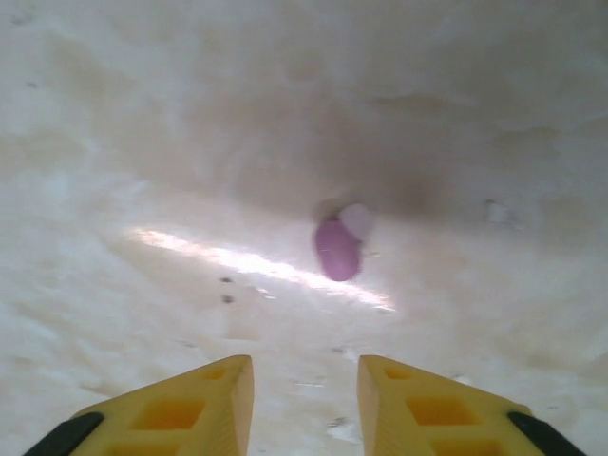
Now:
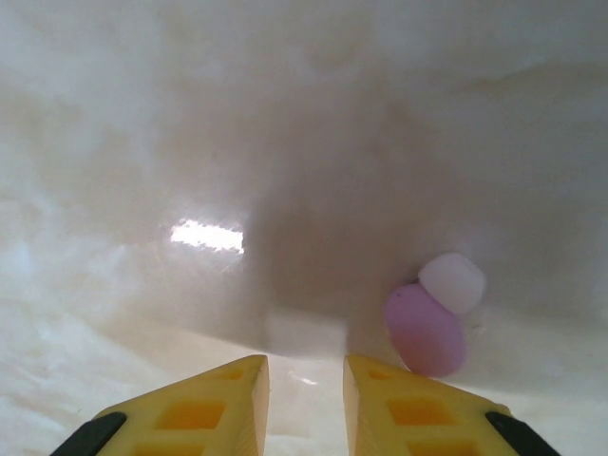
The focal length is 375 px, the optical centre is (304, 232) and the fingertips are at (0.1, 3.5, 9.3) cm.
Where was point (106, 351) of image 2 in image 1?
[111, 265]
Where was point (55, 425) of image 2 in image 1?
[49, 333]
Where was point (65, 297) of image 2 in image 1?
[87, 219]
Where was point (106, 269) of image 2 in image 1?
[126, 198]
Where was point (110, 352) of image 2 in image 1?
[114, 266]
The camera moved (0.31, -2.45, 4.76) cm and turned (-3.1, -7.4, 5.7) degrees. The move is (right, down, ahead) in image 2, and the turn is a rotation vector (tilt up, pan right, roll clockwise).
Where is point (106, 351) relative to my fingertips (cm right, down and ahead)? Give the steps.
Same point in image 1: (111, 265)
Lens distortion: small
Corrected for the turn = (111, 265) rotated by (3.1, 7.4, -5.7) degrees = (172, 259)
Parallax in y = 259 - 351 = -92 px
Pixels from centre = 259 - 232 = 27 px
Depth = (focal length × move down - pixels from centre × move ahead) / parallax = (375 × (-2.45) - 27 × 4.76) / (-92) = (-918.75 - 128.52) / (-92) = -1047.27 / (-92) = 11.4 cm
Right of the camera = (x - centre x) × depth / focal length = (106 - 304) × 11.4 / 375 = -6.0 cm
Down from the camera = (y - centre y) × depth / focal length = (351 - 232) × 11.4 / 375 = 3.6 cm
From the fingertips = (right, down, depth) - fingertips = (-6.0, 3.6, 11.4) - (0.1, 3.5, 9.3) = (-6.1, 0.1, 2.1) cm
Between the fingers? no
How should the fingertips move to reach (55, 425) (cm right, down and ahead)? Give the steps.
Same point in image 1: (49, 333)
Lens distortion: small
Corrected for the turn = (49, 333) rotated by (3.1, 7.4, -5.7) degrees = (126, 325)
Parallax in y = 325 - 425 = -100 px
Pixels from centre = 325 - 232 = 93 px
Depth = (focal length × move down - pixels from centre × move ahead) / parallax = (375 × (-2.45) - 93 × 4.76) / (-100) = (-918.75 - 442.68) / (-100) = -1361.43 / (-100) = 13.6 cm
Right of the camera = (x - centre x) × depth / focal length = (55 - 304) × 13.6 / 375 = -9.0 cm
Down from the camera = (y - centre y) × depth / focal length = (425 - 232) × 13.6 / 375 = 7.0 cm
From the fingertips = (right, down, depth) - fingertips = (-9.0, 7.0, 13.6) - (0.1, 3.5, 9.3) = (-9.1, 3.5, 4.3) cm
Between the fingers? no
